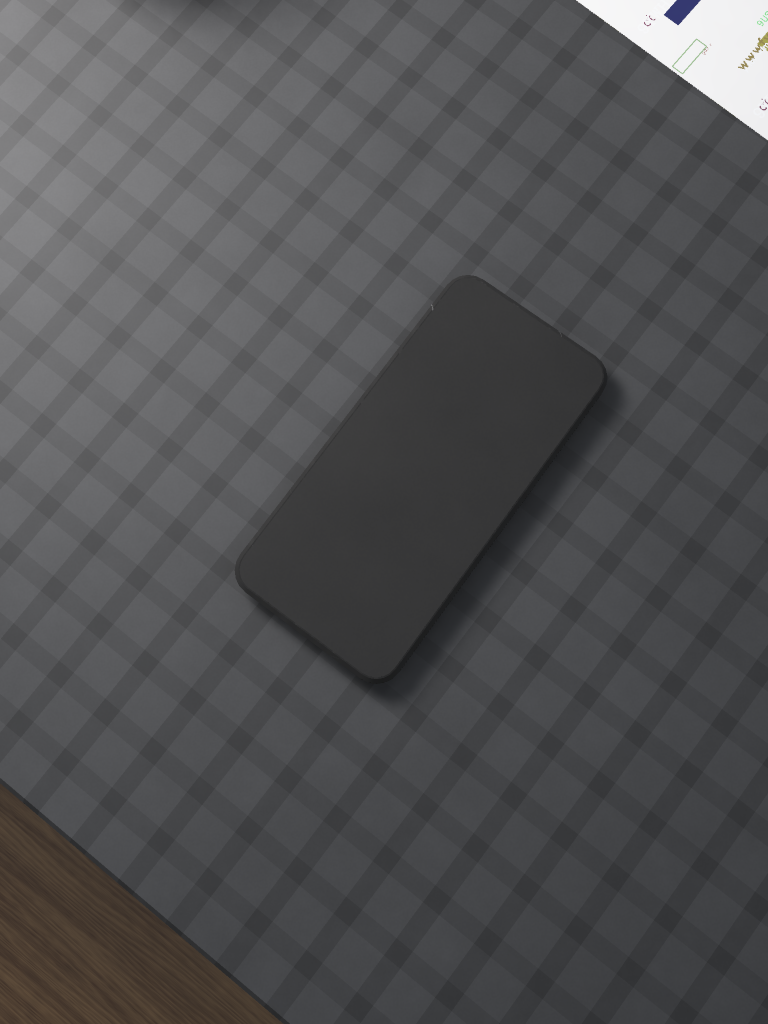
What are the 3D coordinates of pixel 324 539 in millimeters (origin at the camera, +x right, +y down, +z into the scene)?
(-21, 10, 374)

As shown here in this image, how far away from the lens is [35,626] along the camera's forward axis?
378 millimetres

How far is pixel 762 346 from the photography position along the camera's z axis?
1.289 ft

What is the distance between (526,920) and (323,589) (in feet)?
0.434

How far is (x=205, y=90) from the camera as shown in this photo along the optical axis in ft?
1.362

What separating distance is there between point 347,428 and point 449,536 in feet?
0.177

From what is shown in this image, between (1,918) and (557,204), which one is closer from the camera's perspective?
(557,204)

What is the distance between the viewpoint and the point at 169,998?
1.034 m

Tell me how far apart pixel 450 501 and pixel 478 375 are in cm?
4.8

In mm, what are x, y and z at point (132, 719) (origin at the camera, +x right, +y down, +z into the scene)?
(-89, 73, 371)

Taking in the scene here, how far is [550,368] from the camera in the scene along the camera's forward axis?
38.4 cm

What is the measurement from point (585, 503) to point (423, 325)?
88 millimetres

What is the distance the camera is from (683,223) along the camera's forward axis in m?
0.402

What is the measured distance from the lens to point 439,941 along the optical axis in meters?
0.356

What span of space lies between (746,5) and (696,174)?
0.076 meters

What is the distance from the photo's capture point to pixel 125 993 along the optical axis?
3.396 feet

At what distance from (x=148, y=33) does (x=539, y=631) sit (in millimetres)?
282

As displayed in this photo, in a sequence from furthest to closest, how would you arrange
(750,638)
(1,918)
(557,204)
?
(1,918) → (557,204) → (750,638)

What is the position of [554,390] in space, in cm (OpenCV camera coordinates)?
(6.2, -4.4, 38.2)

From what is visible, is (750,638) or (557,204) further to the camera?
(557,204)

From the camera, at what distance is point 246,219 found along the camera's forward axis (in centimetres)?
40.5

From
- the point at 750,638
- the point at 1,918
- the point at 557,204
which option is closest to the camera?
the point at 750,638
